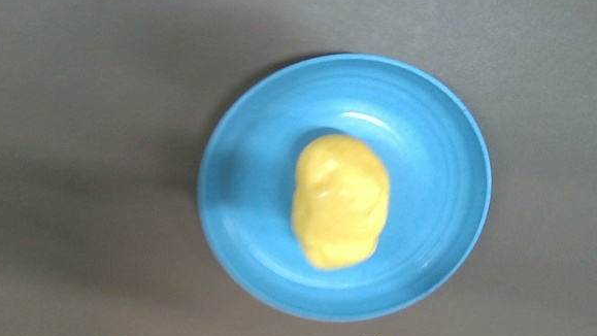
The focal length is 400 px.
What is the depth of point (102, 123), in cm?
29.3
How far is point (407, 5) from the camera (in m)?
0.246
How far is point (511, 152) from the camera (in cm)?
27.5
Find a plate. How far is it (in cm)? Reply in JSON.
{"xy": [373, 98], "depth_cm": 26.6}
